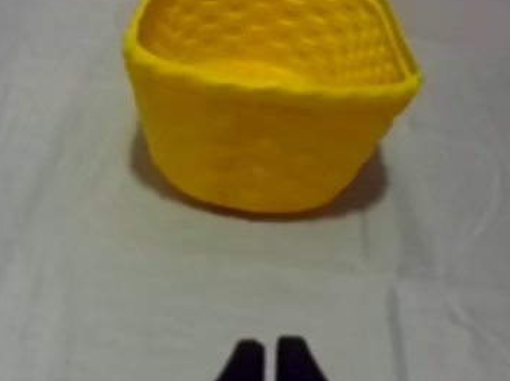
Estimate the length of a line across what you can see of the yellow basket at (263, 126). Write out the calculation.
True span ≈ 15.9 cm
Edge pixels: (135, 95), (412, 95)
Span in pixels = 412 - 135 = 277 px
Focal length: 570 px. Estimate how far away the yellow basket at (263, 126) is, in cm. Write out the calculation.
Distance from the camera = focal length * true span / span in pixels = 570 * 15.9 / 277 = 32.7 cm
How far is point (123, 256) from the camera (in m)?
0.327
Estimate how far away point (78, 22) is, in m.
0.505
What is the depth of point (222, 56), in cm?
47.5
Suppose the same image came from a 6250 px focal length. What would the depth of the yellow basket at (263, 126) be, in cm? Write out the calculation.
Distance from the camera = focal length * true span / span in pixels = 6250 * 15.9 / 277 = 358.8 cm
